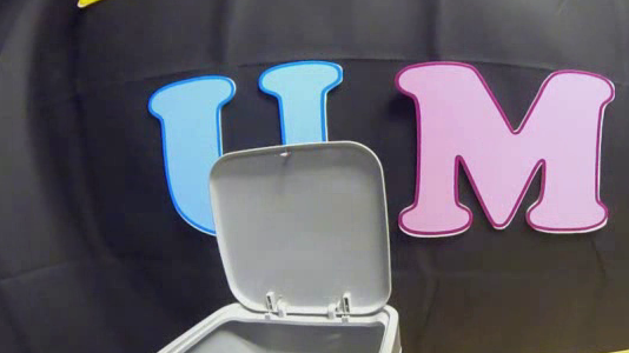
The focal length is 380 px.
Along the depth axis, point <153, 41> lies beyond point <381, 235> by 269 mm.
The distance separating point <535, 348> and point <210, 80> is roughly 813 mm.
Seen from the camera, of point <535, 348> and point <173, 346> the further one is point <535, 348>.
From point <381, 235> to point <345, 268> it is 55 mm.
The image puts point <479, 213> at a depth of 547 mm.
